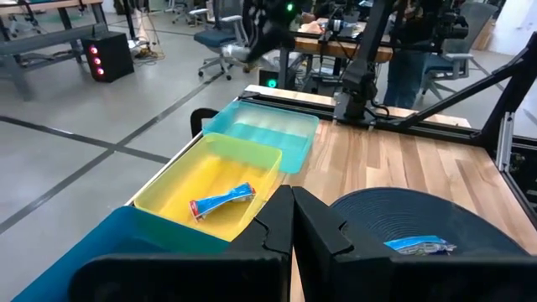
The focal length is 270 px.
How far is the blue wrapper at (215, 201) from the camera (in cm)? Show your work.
Actual span ≈ 12.5 cm
Opposite edges: (191, 211), (252, 188)
Apparent span = √((252 − 191)² + (211 − 188)²) = 65 px
Depth = focal length × actual span / apparent span = 270 × 12.5 / 65 = 51.9 cm
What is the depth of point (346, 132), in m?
0.789
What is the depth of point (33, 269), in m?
1.234
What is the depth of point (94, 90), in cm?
286.0
